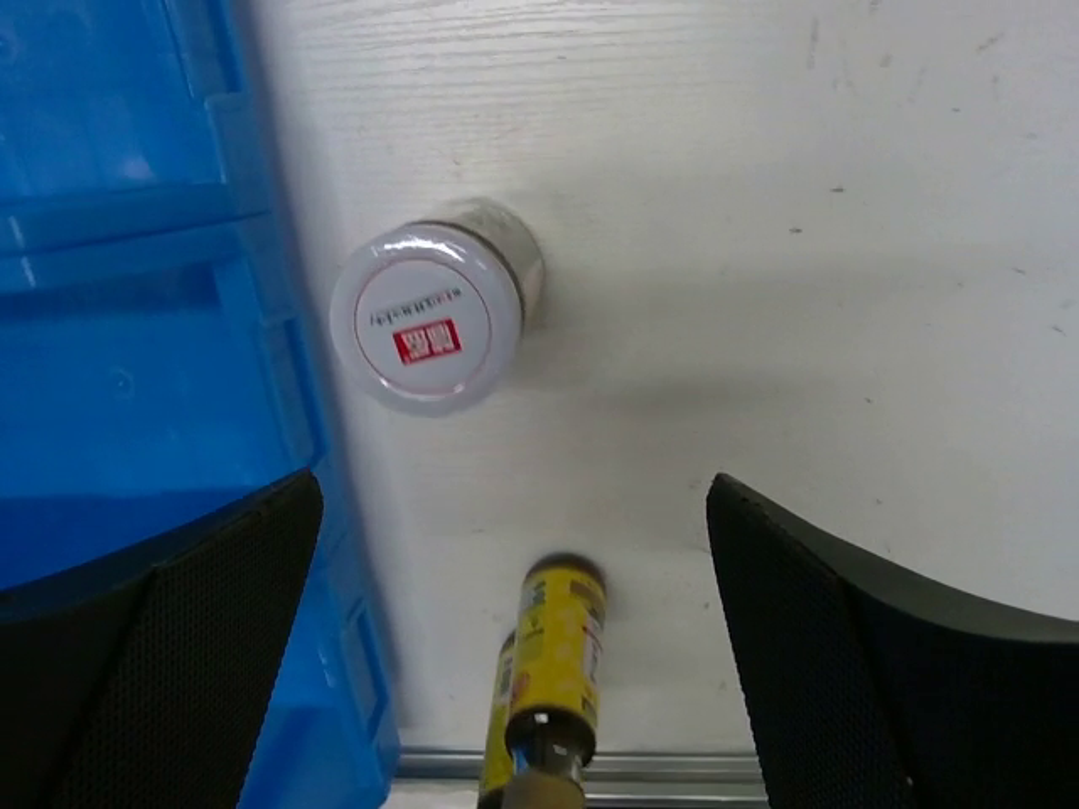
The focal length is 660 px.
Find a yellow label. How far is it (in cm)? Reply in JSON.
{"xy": [563, 602], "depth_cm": 31.3}
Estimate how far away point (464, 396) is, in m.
0.218
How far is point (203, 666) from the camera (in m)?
0.098
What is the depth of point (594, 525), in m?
0.339
